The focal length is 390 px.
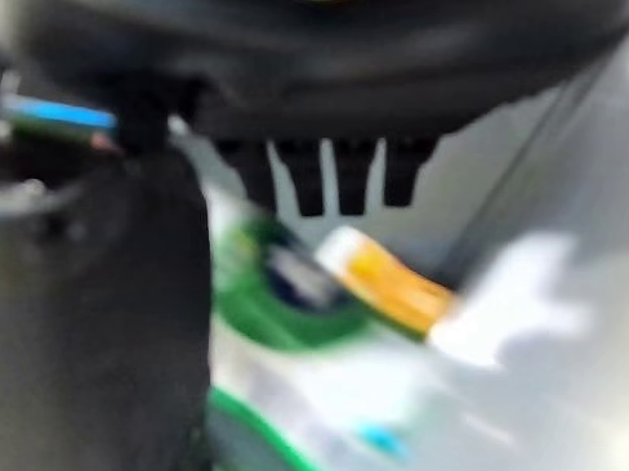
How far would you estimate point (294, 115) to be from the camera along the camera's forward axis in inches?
2.53

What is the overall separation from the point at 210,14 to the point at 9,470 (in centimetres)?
7.9

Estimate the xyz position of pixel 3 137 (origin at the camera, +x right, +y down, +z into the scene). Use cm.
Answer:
(-4.6, -1.5, 6.0)

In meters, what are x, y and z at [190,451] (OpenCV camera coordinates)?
(-0.026, 0.045, 0.086)

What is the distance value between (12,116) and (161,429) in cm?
5.9

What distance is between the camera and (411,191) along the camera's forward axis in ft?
0.41

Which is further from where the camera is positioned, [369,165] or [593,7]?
[369,165]

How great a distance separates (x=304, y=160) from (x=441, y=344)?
116mm

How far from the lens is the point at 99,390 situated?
0.06 meters

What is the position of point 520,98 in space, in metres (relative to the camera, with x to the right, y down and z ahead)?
(0.033, -0.022, 0.059)

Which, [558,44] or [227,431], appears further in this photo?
[227,431]

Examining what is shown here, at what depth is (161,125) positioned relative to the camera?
0.07 m

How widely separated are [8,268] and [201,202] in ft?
0.10

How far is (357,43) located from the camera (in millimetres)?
49

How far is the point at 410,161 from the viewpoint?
0.11m

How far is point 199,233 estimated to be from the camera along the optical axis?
0.244 feet

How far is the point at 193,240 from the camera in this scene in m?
0.07

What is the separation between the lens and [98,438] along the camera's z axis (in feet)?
0.22

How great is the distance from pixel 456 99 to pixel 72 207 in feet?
0.19

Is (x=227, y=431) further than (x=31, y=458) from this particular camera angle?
Yes

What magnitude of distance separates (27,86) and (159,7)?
4.4 centimetres
